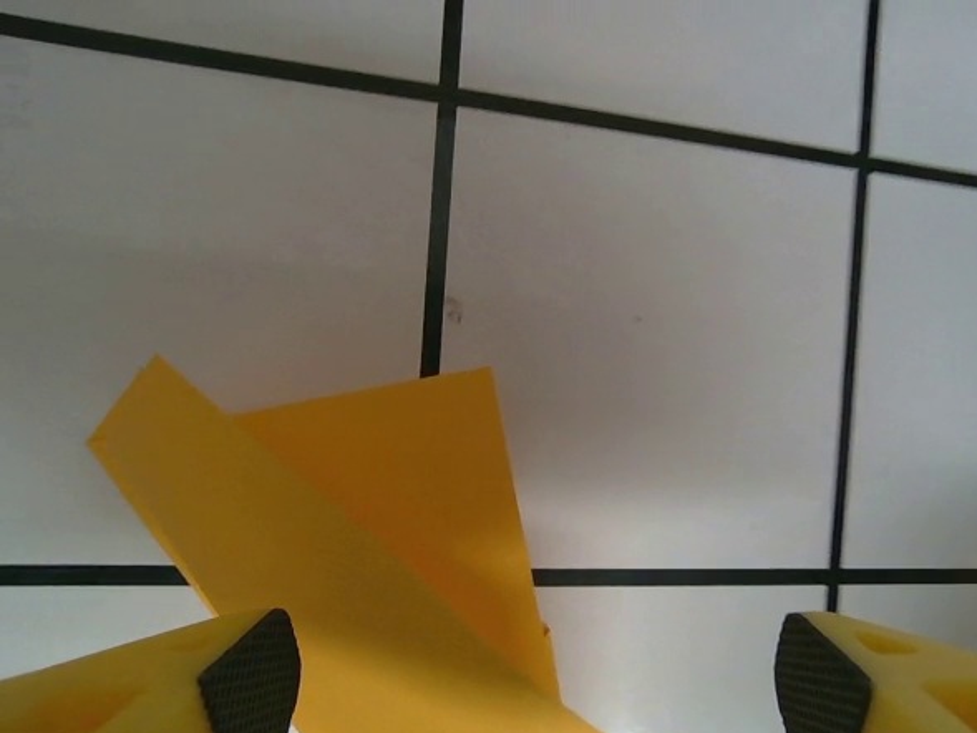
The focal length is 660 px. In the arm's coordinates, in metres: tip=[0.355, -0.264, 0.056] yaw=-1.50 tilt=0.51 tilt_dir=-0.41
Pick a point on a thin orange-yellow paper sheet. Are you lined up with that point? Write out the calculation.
Thin orange-yellow paper sheet: pixel (428, 692)
Where the gripper would land: (487, 571)
Error right in the picture ≈ -0.013 m
Error up in the picture ≈ -0.017 m
Picture right, in the arm's axes = (cos(yaw), sin(yaw)) = (cos(-1.50), sin(-1.50)) = (0.071, -0.997)
Picture up, in the arm's axes = (-sin(yaw), cos(yaw)) = (0.997, 0.071)
Move = error right * picture right + error up * picture up = -0.013 * (0.071, -0.997) + (-0.017) * (0.997, 0.071) = (-0.018, 0.012) m
Target = tip + move = (0.355, -0.264) + (-0.018, 0.012) = (0.337, -0.252) m
Length of the move = sqrt((-0.018)^2 + 0.012^2) = 0.022 m
Lined up (within 0.02 m)? 0.022 >= 0.02, so no
